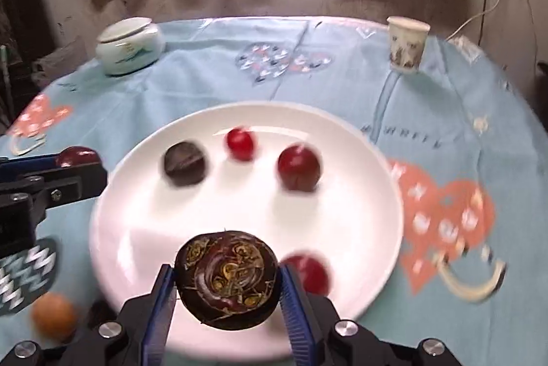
Input: Which side of the paper cup, left or right from the camera's view, is farther from the dark brown patterned fruit at (226, 272) for a hand to reach in?
Output: right
Input: First claim: the paper cup is nearer the camera than the dark brown patterned fruit at (226, 272). Second claim: the dark brown patterned fruit at (226, 272) is nearer the camera than the paper cup. Which is false, the first claim or the second claim?
Output: the first claim
Input: Swiping on a touchscreen showing this image from the red tomato at (240, 141) straight over to the paper cup, would the swipe go right or left?
Output: right
Input: If I tell someone to run a cable straight from the camera to one object, which needs more cable, the red tomato at (240, 141) or the dark brown patterned fruit at (226, 272)?
Output: the red tomato
Input: Starting a slow downward pan at the top of the picture, which would a viewer see before the other: the dark brown patterned fruit at (226, 272) or the paper cup?
Output: the paper cup
